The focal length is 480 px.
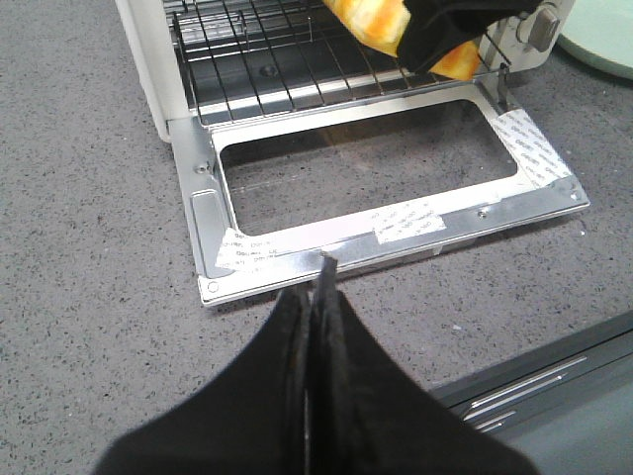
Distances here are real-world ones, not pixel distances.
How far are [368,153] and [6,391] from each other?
31.0cm

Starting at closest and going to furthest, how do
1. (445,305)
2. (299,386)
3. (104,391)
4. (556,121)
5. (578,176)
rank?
1. (299,386)
2. (104,391)
3. (445,305)
4. (578,176)
5. (556,121)

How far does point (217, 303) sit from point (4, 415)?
0.459 ft

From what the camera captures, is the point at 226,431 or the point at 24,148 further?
the point at 24,148

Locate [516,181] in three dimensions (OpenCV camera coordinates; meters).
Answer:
(0.149, -0.025, 0.364)

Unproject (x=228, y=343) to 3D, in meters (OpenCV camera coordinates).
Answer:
(-0.058, 0.084, 0.320)

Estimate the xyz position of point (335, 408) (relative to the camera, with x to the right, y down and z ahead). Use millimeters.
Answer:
(3, 30, 77)

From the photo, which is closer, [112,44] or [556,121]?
[556,121]

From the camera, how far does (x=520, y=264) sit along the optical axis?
14.20 inches

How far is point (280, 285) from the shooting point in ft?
1.027

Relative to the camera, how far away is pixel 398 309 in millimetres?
338

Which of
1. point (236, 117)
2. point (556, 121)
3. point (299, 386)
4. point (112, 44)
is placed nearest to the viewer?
point (299, 386)

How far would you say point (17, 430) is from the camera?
0.936ft

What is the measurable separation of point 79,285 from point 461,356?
0.265m

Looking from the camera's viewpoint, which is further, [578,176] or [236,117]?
[578,176]

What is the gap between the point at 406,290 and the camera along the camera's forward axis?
1.139 feet

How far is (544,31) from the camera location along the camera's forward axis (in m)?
0.400

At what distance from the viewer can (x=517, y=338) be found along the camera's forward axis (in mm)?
326

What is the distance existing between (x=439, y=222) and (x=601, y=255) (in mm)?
133

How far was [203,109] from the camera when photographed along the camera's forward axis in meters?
0.390

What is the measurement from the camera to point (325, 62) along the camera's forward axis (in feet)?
1.414

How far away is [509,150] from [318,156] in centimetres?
15.4

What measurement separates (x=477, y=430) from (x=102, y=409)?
288mm
